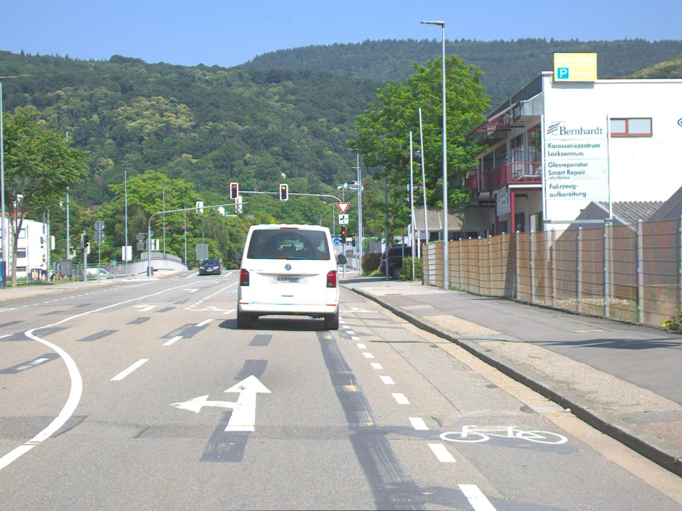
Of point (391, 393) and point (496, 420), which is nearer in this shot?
point (496, 420)

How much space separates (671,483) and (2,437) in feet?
18.4

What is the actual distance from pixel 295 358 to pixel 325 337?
233 inches

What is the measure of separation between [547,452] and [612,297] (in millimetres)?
15333

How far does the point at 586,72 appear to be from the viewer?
6392 cm

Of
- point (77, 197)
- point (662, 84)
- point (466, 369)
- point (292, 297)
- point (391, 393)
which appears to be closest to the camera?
point (391, 393)

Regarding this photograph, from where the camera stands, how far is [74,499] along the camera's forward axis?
9.18m

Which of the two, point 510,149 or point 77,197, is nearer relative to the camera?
point 77,197

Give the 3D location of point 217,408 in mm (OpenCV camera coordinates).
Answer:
(-1234, 1520, 14625)

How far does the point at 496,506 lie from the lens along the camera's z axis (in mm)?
9114

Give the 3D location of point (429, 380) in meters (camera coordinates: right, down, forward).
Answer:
(1.11, 1.56, 18.38)

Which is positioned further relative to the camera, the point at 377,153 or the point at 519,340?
the point at 377,153

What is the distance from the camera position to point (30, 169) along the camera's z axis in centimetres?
6937

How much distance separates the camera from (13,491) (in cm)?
936

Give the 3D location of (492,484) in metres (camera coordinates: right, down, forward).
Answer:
(1.03, 1.55, 9.95)

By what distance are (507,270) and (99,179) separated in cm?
3819

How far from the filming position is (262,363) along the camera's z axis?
20.4m

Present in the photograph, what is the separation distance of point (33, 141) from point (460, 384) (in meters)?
55.3

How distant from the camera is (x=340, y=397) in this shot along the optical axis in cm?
1573

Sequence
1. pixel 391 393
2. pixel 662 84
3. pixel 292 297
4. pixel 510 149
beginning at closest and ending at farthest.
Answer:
pixel 391 393 < pixel 292 297 < pixel 662 84 < pixel 510 149

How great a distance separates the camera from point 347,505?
9.02 meters

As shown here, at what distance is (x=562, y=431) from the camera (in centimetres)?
1316

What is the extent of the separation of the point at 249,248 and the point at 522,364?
8.31 metres
